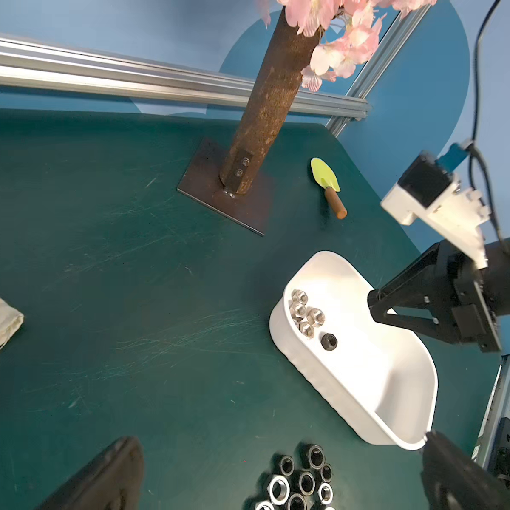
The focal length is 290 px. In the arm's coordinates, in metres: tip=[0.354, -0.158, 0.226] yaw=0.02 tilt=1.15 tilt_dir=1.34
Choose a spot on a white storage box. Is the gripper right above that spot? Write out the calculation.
White storage box: at (375, 378)
Spot straight below the gripper: (161, 468)
Offset right in the picture ≈ 0.277 m
Offset up in the picture ≈ 0.110 m
Picture right, in the arm's axes = (cos(yaw), sin(yaw)) = (cos(0.02), sin(0.02)) = (1.000, 0.020)
Picture up, in the arm's axes = (-sin(yaw), cos(yaw)) = (-0.020, 1.000)
Move = offset right × picture right + offset up × picture up = 0.277 × (1.000, 0.020) + 0.110 × (-0.020, 1.000) = (0.275, 0.116) m
New position = tip + move = (0.354, -0.158) + (0.275, 0.116) = (0.629, -0.042) m
Distance to move = √(0.275² + 0.116²) = 0.298 m
Lined up (within 0.02 m)? 0.298 ≥ 0.02, so no
